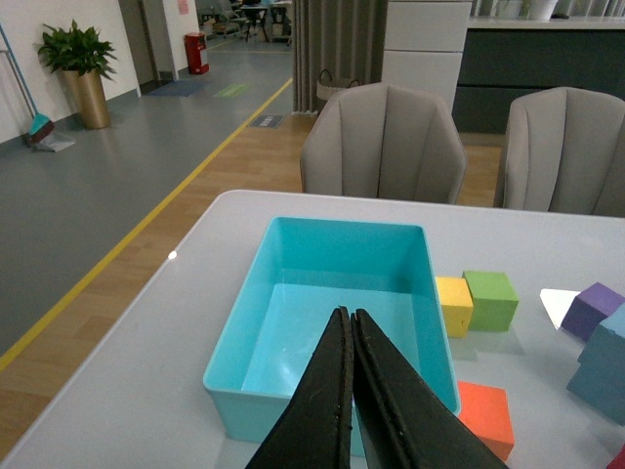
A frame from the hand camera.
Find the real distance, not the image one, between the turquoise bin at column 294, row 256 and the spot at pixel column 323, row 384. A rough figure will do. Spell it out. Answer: Fifty-nine centimetres.
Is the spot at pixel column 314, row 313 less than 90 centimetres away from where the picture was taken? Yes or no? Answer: Yes.
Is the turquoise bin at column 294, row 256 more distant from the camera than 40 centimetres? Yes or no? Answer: Yes.
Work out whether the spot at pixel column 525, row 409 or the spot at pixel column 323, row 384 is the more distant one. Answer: The spot at pixel column 525, row 409.
